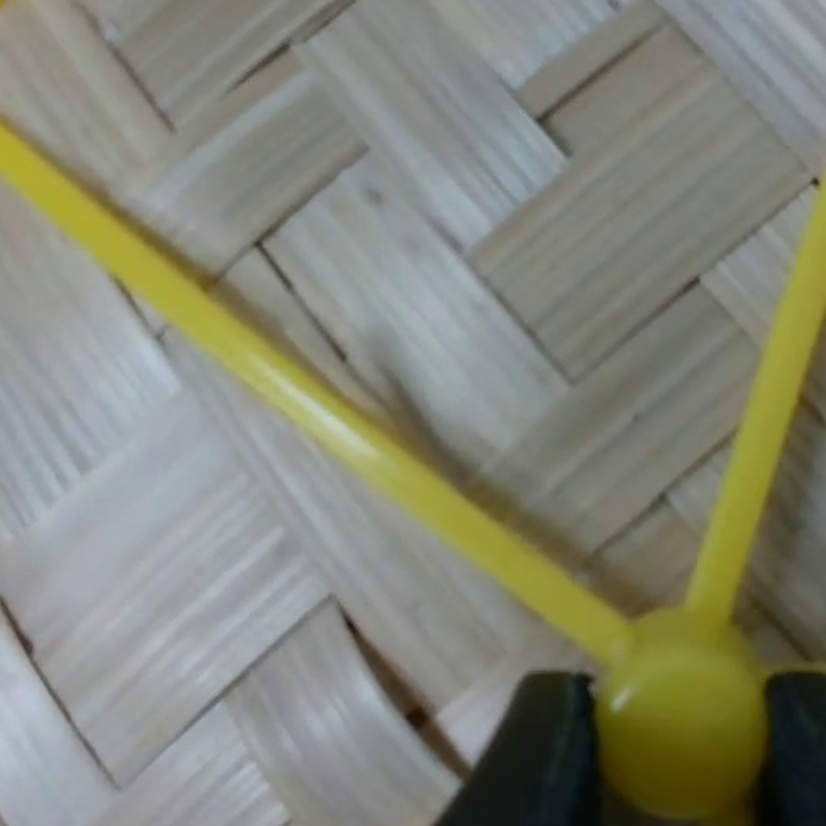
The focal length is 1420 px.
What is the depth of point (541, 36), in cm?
13.5
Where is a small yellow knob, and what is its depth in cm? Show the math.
Position in the image: (684, 687)
Endpoints: (677, 611), (687, 819)
Apparent span = √((687 − 677)² + (819 − 611)²) = 208 px
True span ≈ 1.7 cm
Depth = focal length × true span ÷ apparent span = 1420 × 1.7 ÷ 208 = 11.6 cm
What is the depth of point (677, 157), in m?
0.131
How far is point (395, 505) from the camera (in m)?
0.129
